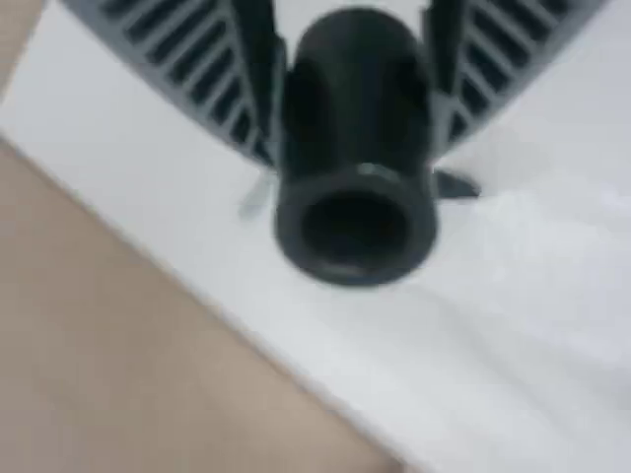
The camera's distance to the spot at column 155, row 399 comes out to 30 cm.
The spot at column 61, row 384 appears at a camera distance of 29 cm.
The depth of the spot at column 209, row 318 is 31 cm.
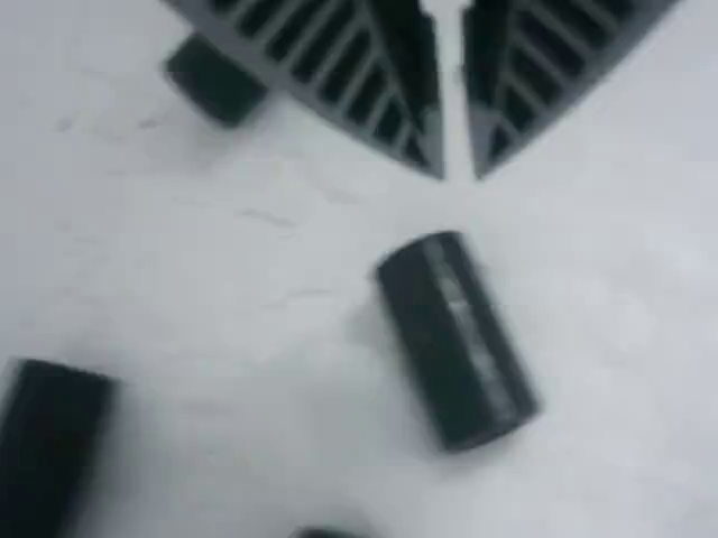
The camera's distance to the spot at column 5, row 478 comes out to 17 cm.
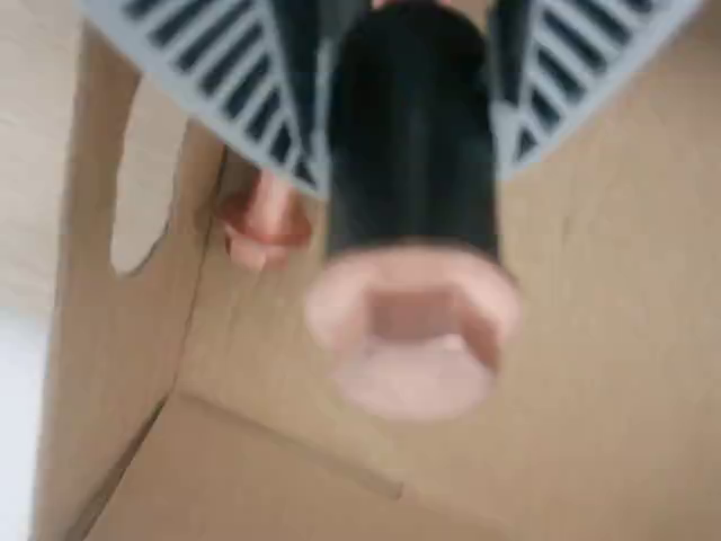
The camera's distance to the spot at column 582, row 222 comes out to 21 cm.
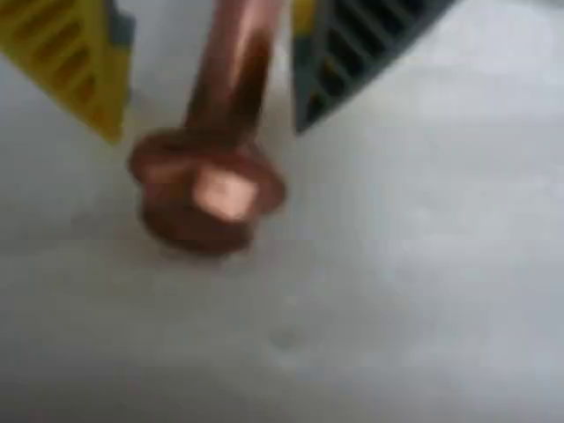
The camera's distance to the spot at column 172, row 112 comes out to 14 cm.
